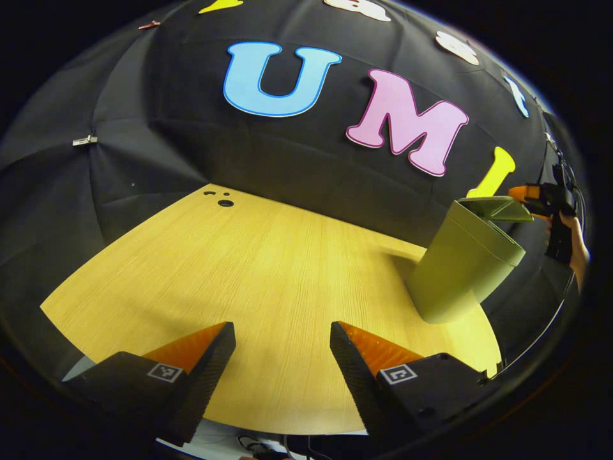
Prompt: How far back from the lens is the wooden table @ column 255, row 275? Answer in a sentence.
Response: It's 39.5cm away.

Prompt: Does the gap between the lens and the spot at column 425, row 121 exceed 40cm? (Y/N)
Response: Y.

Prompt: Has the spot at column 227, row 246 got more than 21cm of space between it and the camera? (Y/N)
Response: Y.

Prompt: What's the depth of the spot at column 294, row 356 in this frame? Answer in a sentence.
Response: I'd say 25.5cm.

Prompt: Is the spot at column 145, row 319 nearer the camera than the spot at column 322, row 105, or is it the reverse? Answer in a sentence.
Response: The spot at column 145, row 319 is in front.

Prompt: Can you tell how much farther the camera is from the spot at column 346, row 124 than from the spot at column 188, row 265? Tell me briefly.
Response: Roughly 17.8cm.

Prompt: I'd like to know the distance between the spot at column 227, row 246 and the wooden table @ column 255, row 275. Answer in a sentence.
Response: It comes to 11.5cm.

